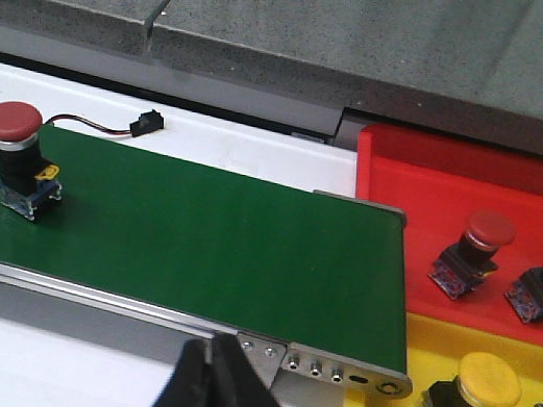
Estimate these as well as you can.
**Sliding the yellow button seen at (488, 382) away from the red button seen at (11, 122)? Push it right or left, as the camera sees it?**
right

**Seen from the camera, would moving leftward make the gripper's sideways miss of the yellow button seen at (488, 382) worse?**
yes

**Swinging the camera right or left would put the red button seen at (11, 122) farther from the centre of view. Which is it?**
right

